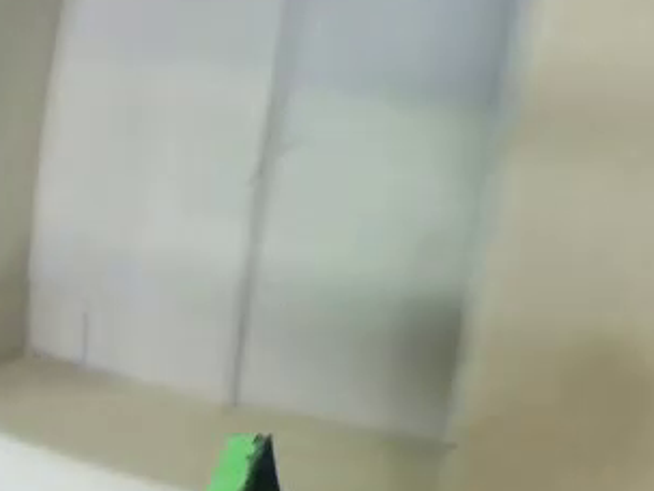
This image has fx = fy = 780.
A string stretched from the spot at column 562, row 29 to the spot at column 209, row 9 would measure 21.1 cm.
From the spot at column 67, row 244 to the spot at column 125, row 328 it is 5.3 cm.
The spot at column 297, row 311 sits 35.5 cm from the camera.
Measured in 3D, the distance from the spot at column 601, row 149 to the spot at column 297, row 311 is 19.6 cm.
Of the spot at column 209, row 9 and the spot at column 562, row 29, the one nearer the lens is the spot at column 562, row 29.
